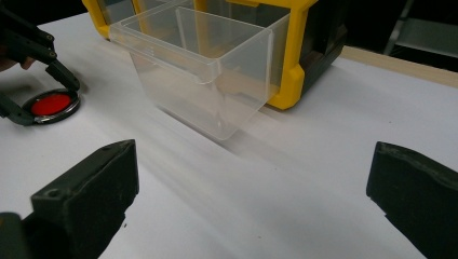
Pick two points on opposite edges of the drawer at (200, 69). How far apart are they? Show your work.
Physical size ~ 13.5 cm
Edges: (132, 59), (269, 80)
Size in pixels = sqrt((269 - 132)**2 + (80 - 59)**2) = 139 px
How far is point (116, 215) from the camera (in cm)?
7.3
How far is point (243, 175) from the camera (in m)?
0.21
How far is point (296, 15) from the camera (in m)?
0.19
